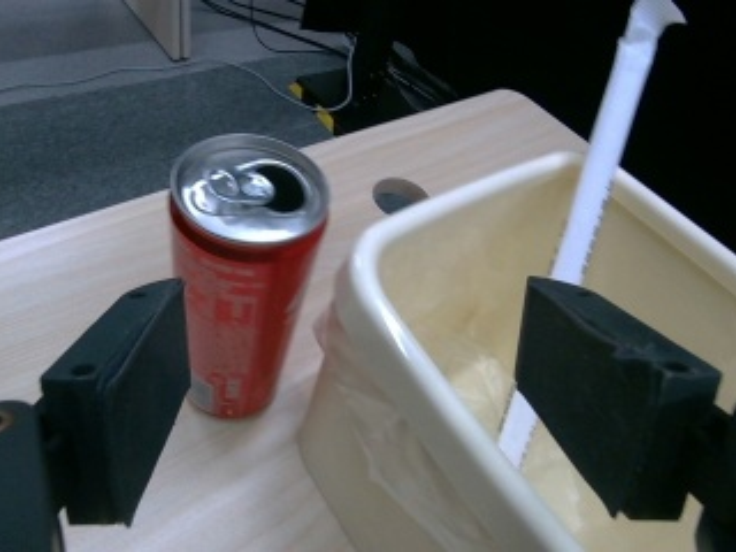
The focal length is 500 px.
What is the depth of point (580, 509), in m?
0.266
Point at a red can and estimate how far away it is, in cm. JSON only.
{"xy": [247, 270], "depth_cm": 16.6}
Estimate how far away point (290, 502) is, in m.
0.251
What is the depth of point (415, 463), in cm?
14.5
